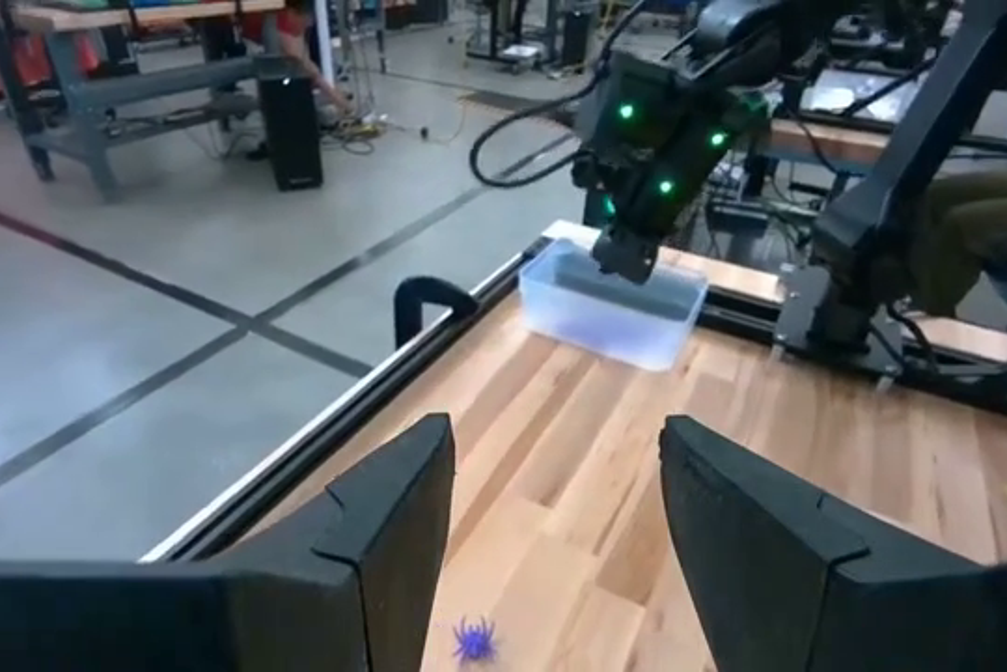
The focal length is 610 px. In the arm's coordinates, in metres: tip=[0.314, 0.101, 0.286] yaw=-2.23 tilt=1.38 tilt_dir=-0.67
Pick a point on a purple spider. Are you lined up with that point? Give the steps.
Purple spider: pixel (476, 635)
Spot straight below the gripper: below the image
Error right in the image ≈ -0.019 m
Error up in the image ≈ 0.147 m
Image right, in the arm's axes = (cos(yaw), sin(yaw)) = (cos(-2.23), sin(-2.23)) = (-0.612, -0.790)
Image up, in the arm's axes = (-sin(yaw), cos(yaw)) = (0.790, -0.612)
Move = error right × image right + error up × image up = -0.019 × (-0.612, -0.790) + 0.147 × (0.790, -0.612) = (0.128, -0.075) m
New position = tip + move = (0.314, 0.101) + (0.128, -0.075) = (0.442, 0.026) m
Distance to move = √(0.128² + (-0.075)²) = 0.148 m
Lined up (within 0.02 m)? 0.148 ≥ 0.02, so no
